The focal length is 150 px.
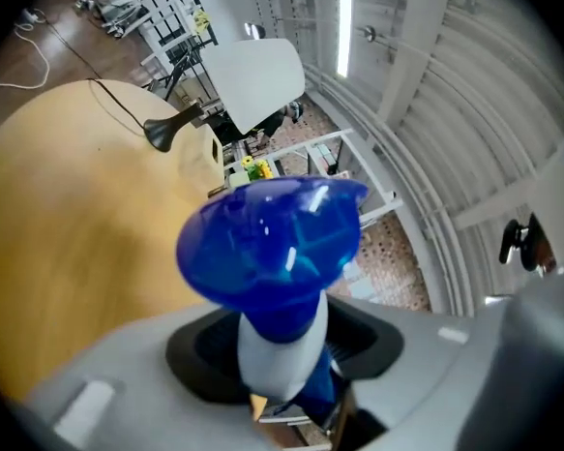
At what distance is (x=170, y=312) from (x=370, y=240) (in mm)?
1870

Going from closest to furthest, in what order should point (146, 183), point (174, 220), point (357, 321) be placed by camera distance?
point (357, 321), point (146, 183), point (174, 220)

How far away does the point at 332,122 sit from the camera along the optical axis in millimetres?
2121

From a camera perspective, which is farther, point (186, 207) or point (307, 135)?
point (307, 135)

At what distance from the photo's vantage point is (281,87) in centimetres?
22.0

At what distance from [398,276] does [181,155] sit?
2.156m

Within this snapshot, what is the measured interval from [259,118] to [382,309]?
1.233 ft

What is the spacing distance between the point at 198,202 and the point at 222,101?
0.284 m

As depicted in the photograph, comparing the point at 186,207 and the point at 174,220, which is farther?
the point at 186,207

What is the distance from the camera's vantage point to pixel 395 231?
1.562 m

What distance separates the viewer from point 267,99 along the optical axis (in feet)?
0.763

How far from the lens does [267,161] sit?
4.477 ft

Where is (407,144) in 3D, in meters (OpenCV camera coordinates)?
(1.710, -1.090, 1.456)

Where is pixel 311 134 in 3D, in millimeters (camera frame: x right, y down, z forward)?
(471, -1477, 2103)

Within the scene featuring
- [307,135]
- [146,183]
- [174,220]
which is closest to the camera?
[146,183]

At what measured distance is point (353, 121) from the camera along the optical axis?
1973 millimetres

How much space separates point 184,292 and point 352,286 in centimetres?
170.4

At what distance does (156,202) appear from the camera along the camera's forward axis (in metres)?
0.232

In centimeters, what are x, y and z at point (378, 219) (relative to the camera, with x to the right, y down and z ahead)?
(120.7, -7.5, 163.3)

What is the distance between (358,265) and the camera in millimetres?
1547

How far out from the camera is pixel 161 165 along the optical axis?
0.265m

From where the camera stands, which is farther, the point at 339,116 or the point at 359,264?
the point at 339,116

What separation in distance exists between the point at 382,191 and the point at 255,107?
4.194ft
